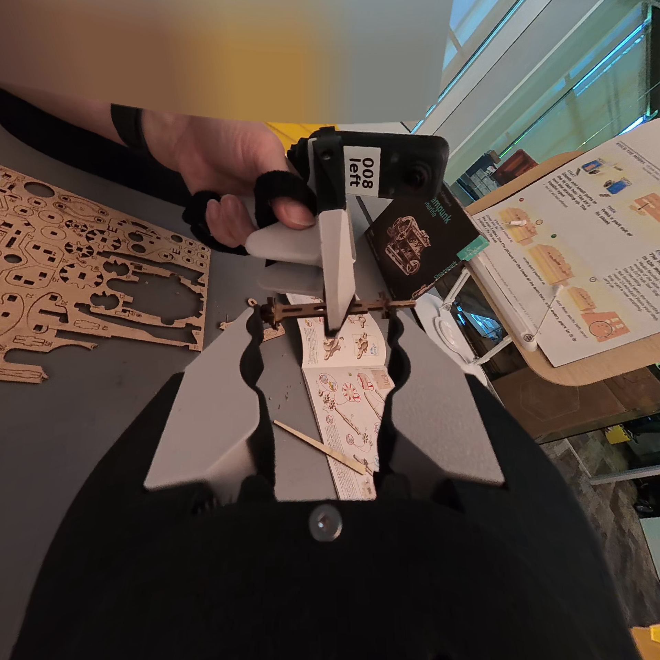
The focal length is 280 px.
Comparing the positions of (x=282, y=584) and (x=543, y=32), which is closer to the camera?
(x=282, y=584)

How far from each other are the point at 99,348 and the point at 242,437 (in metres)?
0.178

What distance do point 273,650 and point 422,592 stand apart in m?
0.023

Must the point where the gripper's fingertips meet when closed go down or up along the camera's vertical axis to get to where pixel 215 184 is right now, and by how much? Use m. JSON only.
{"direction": "up", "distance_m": 0.091}

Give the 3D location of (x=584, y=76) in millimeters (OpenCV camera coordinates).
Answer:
(2850, -2834, 3100)

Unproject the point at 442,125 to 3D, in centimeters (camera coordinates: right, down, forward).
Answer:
(123.2, -223.2, 303.0)

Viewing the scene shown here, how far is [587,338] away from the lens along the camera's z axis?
368 mm

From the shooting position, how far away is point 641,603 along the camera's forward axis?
2131mm

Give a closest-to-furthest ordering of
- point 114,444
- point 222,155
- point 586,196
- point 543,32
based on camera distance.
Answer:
point 114,444 < point 222,155 < point 586,196 < point 543,32

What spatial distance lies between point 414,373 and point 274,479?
0.165m

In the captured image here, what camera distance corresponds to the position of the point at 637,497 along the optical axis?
12.057 feet

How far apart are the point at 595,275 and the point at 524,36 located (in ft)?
11.879

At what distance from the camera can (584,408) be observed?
2103 mm

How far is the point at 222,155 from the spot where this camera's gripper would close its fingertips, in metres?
0.122

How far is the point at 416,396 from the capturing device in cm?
8.1

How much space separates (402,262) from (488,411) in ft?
1.498

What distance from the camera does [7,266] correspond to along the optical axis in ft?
0.578

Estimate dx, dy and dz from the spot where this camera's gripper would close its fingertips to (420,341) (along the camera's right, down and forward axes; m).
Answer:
(0.036, 0.018, -0.048)

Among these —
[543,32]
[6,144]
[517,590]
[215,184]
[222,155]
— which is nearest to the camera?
[517,590]

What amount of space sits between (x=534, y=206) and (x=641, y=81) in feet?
16.978

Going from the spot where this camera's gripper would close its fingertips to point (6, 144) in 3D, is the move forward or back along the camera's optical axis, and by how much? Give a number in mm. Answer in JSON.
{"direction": "forward", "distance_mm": 67}

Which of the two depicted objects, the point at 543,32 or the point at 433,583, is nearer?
the point at 433,583

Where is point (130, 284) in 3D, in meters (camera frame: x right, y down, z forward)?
(-0.160, -0.037, 0.222)

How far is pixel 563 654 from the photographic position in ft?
0.121

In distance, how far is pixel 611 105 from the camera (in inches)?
136.46

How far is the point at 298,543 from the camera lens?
0.048m

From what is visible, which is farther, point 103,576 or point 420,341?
point 420,341
